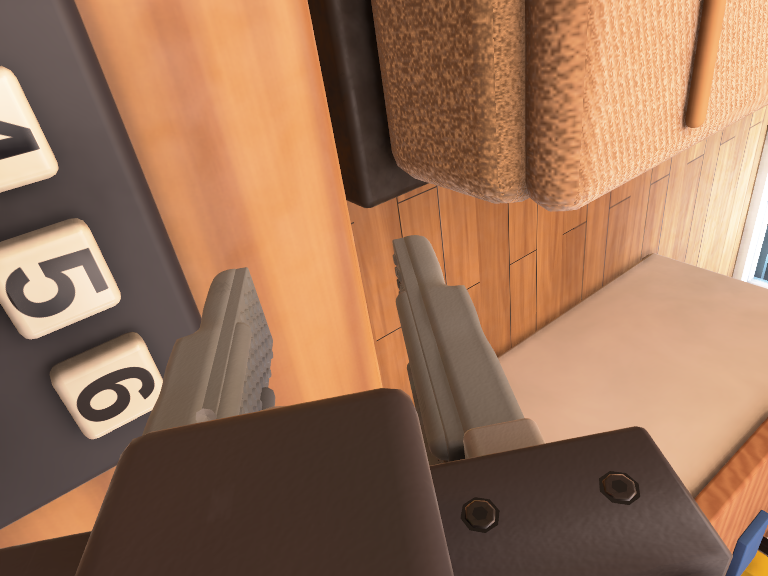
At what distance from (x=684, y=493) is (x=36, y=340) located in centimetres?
20.7

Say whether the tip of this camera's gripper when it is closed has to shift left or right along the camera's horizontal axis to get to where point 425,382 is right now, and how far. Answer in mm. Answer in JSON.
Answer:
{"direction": "right", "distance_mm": 24}

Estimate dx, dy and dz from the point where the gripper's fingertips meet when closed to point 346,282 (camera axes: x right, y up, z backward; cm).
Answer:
(-0.6, 0.4, -15.3)

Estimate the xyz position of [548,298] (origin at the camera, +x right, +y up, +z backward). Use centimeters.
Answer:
(58.0, -3.7, -185.1)

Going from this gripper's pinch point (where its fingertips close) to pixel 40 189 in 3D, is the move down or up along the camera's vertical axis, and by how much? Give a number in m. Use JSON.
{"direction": "up", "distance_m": 0.034}

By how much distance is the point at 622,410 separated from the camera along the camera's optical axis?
1501 mm

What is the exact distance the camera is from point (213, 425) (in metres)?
0.055

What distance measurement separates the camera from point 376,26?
0.847m

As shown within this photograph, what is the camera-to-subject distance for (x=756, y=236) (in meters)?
2.717

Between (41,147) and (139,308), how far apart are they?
0.230 ft

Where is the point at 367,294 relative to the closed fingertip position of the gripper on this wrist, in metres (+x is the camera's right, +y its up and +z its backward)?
(-0.026, -0.015, -1.178)

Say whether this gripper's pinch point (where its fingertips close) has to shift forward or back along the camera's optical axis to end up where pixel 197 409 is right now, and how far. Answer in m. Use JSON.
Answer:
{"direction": "back", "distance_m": 0.055}

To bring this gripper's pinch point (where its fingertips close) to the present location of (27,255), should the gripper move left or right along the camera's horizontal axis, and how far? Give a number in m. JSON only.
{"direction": "left", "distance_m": 0.099}

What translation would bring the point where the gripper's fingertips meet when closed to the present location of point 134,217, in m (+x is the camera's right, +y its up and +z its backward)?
(-0.077, 0.027, -0.038)

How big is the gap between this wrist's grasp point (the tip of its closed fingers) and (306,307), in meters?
0.145

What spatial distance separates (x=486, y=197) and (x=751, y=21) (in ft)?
1.668

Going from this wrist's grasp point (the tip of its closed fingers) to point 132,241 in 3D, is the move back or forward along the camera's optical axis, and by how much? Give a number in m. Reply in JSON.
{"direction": "forward", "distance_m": 0.041}

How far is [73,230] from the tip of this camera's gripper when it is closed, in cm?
9.2

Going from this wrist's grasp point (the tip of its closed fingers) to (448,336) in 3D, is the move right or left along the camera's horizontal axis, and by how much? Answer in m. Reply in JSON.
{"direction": "right", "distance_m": 0.030}

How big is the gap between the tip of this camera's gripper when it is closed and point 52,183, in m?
0.104
